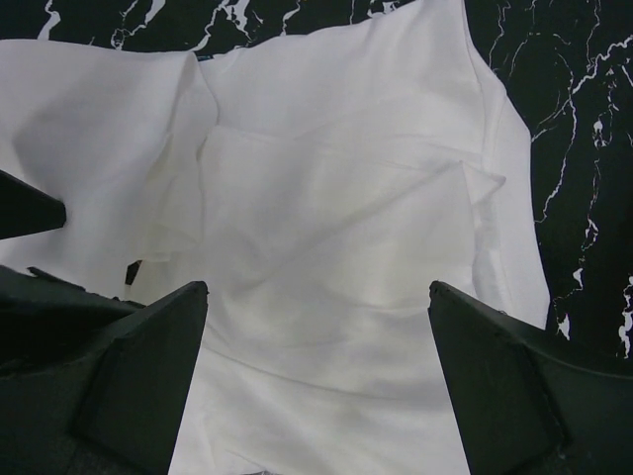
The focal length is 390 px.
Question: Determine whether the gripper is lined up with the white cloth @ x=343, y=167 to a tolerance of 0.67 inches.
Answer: no

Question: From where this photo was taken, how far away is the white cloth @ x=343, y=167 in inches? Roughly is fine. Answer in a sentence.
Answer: The white cloth @ x=343, y=167 sits about 10 inches away.

